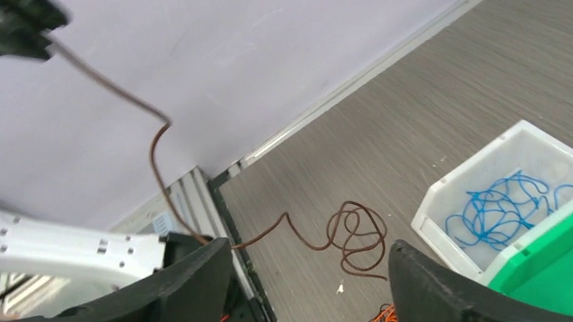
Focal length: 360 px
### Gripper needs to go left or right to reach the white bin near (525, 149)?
right

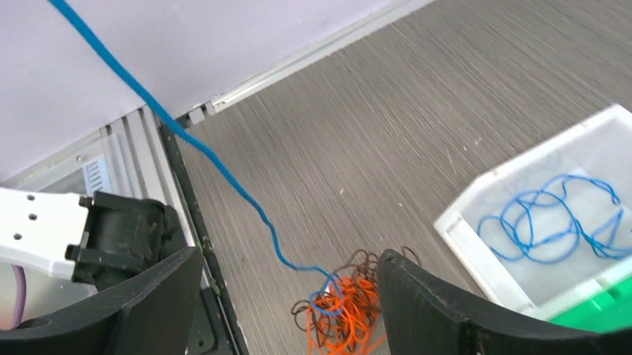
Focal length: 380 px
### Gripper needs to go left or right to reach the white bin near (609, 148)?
right

